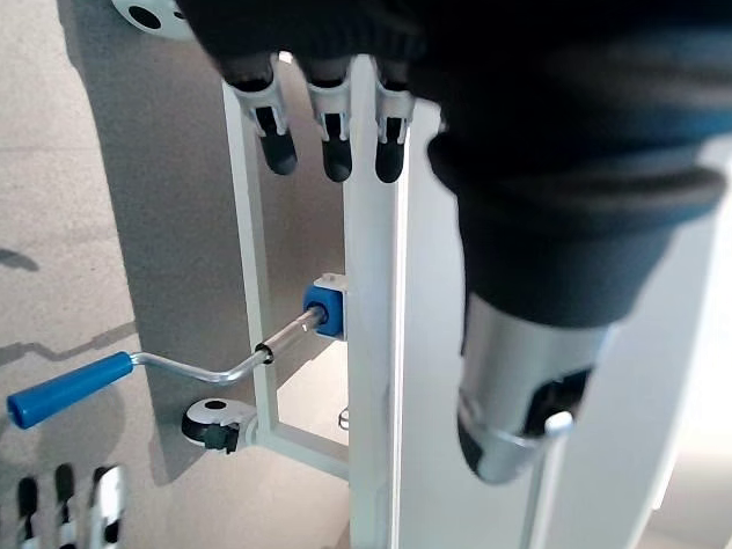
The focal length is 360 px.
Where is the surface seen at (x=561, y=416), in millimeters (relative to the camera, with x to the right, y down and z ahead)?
(40, 29, 72)

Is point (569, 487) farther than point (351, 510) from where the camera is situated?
No

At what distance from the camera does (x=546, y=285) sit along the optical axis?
0.198 feet

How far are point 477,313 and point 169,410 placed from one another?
0.634 meters

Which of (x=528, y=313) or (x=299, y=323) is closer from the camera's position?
(x=528, y=313)

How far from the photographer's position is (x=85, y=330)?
1.594 ft

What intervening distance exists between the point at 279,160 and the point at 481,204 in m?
0.138

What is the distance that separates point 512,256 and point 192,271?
2.022 ft

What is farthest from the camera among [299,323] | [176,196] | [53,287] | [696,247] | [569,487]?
[176,196]

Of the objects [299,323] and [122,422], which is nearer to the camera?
[299,323]

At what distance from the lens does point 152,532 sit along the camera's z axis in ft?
1.823

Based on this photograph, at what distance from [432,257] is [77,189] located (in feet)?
1.569

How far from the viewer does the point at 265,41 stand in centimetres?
7.3

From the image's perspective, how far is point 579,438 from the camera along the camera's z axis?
0.714 ft

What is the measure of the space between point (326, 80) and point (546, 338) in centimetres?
13.1

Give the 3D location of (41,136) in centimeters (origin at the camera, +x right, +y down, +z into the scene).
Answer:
(-38.5, -16.4, 44.8)

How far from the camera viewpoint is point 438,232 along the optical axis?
24.3 cm

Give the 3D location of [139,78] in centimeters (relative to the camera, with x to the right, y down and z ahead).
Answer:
(-31.2, -27.0, 52.5)

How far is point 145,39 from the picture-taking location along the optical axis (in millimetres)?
529

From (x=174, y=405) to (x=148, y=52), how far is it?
0.523 meters

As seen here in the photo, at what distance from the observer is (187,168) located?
585 millimetres

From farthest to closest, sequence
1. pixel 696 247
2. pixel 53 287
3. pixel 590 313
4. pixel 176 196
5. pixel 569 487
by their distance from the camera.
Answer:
1. pixel 176 196
2. pixel 53 287
3. pixel 569 487
4. pixel 696 247
5. pixel 590 313

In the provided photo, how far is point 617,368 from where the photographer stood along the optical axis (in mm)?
204
